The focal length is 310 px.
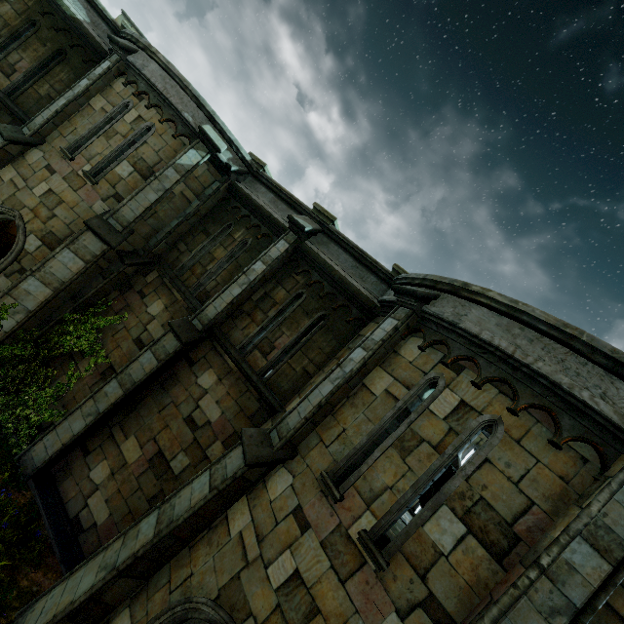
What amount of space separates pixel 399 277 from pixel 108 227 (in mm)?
8694

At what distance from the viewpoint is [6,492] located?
23.9 ft

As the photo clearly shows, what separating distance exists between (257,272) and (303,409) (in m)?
4.40

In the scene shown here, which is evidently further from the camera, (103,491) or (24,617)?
(103,491)

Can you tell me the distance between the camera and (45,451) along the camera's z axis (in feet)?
26.2

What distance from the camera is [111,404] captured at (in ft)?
26.7

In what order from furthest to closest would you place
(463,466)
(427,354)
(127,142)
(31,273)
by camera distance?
(127,142)
(31,273)
(427,354)
(463,466)

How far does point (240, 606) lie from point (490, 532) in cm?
371

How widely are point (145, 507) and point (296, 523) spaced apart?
15.7 feet

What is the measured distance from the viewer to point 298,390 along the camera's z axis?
8.06 m

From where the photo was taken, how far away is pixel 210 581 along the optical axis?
5004 mm

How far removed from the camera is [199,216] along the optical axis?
10.7 metres

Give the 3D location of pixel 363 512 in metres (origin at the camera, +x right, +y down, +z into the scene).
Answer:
(0.76, 2.97, 4.63)

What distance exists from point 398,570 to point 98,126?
13.3m

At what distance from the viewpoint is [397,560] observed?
4.19 metres

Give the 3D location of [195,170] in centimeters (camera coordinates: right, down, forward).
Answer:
(-382, -466, 1024)

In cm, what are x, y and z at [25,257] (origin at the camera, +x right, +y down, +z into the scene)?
(-850, -161, 927)

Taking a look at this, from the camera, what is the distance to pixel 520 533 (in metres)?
3.92

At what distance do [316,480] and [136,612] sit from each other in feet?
12.4

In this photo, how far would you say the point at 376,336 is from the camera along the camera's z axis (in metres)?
6.37

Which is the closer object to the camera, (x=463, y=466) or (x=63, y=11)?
(x=463, y=466)

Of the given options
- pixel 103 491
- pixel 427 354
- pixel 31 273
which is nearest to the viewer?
pixel 427 354

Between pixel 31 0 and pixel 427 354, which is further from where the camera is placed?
pixel 31 0
